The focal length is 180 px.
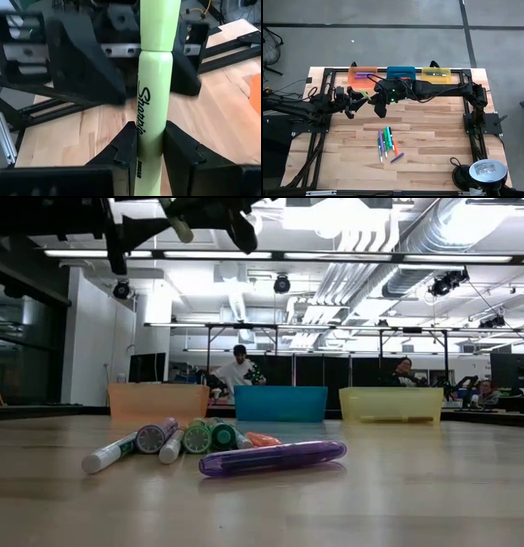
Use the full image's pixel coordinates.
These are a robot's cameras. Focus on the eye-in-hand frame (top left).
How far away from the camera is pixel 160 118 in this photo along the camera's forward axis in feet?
0.28

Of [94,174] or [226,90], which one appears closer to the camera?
[94,174]

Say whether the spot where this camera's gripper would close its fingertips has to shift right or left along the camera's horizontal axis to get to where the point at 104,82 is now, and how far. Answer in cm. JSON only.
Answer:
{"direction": "left", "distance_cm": 2.5}

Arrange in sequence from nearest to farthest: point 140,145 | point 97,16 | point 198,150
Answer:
point 198,150 → point 140,145 → point 97,16

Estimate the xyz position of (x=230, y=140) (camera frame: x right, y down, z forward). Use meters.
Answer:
(0.203, 0.086, 0.352)

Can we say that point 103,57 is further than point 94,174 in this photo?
Yes

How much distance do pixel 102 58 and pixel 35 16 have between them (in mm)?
70

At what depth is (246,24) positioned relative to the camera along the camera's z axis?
55.4 cm

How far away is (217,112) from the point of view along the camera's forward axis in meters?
0.40

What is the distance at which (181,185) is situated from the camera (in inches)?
2.76

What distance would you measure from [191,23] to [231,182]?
16.9 cm

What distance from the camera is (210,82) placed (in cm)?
45.7

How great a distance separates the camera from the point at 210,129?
37.8cm

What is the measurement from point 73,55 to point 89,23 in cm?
2.9

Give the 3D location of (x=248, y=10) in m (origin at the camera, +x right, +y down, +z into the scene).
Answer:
(1.054, -0.782, 1.545)

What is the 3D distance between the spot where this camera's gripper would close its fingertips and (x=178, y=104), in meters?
0.35

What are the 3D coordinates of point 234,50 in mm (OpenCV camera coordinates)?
(292, -132, 487)

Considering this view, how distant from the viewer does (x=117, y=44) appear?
153 millimetres

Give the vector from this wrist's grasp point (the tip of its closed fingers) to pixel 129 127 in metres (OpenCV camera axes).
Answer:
(-0.013, -0.003, -0.014)

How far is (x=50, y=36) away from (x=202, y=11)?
2.49 m

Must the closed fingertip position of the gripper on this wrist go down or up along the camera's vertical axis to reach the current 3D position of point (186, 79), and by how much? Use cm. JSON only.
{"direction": "up", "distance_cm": 2.9}

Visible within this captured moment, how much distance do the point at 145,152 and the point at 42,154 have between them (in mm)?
460

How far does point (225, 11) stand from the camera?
5.232 feet

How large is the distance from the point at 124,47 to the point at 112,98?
0.259ft

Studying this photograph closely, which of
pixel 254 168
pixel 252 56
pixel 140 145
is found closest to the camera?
pixel 254 168

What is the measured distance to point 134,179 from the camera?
0.258 ft
